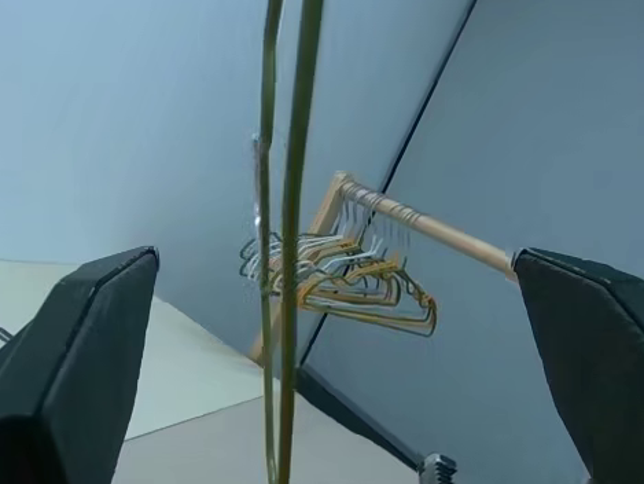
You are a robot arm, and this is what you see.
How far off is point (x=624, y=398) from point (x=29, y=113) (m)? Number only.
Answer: 0.706
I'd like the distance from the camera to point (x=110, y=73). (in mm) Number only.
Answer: 698
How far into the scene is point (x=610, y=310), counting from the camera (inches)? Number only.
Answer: 3.1
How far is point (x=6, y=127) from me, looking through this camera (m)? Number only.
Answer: 0.613
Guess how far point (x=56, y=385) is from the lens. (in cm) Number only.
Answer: 6.1
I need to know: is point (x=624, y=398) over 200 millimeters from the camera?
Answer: No
